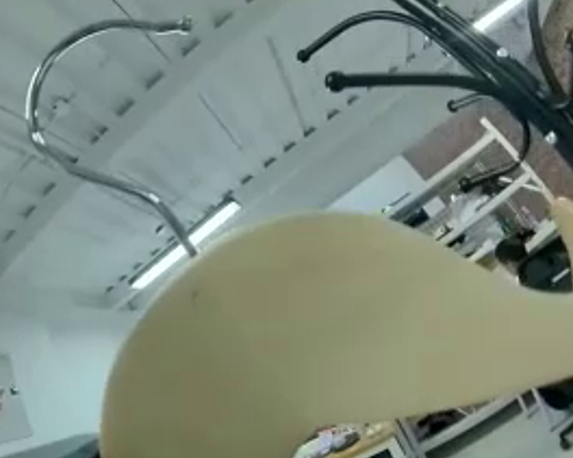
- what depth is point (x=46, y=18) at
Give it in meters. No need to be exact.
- 1.02 m
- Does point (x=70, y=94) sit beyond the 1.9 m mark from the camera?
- no
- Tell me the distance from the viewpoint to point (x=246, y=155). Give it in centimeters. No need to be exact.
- 274 cm
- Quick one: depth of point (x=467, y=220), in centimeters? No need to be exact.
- 247 cm
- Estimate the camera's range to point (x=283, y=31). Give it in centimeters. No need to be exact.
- 191 cm
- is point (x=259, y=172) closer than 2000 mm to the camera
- no
